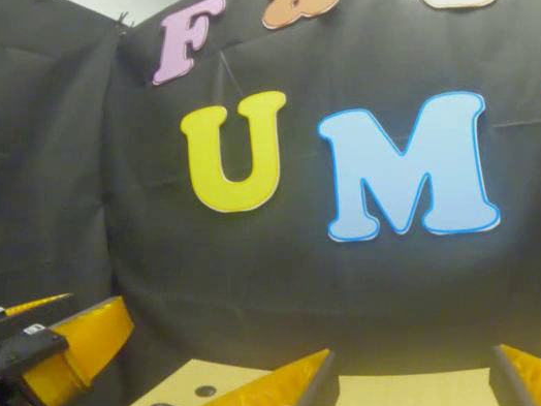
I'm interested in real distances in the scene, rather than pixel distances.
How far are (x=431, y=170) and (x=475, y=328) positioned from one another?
39.4 cm

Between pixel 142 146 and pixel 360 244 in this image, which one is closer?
pixel 360 244

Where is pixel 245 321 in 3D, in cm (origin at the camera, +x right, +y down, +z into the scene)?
(-8.4, 32.6, 78.7)

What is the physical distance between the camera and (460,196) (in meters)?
0.552

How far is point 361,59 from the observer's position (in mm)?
647

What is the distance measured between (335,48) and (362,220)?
17.55 inches

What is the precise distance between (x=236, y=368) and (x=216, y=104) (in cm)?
75.7

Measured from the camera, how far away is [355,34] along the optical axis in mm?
654

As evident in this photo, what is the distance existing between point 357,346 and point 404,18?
0.856m

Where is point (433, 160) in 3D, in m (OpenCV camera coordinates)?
(0.308, -0.096, 0.577)

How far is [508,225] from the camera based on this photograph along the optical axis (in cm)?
51.1

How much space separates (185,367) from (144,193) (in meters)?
0.543

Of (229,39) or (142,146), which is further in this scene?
(142,146)

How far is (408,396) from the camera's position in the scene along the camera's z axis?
0.524 m

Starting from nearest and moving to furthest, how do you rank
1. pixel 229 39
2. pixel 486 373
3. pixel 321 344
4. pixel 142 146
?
pixel 486 373
pixel 321 344
pixel 229 39
pixel 142 146

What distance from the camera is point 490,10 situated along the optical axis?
1.669ft

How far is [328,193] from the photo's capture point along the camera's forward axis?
2.233ft

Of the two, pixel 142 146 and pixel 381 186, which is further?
pixel 142 146

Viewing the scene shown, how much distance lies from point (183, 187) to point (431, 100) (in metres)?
0.630

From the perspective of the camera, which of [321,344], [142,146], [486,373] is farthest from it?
[142,146]

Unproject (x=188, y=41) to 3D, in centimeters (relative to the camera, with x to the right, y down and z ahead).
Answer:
(-30.0, -52.4, 87.9)

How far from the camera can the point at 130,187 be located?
936 mm

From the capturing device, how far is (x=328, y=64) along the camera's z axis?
681 mm
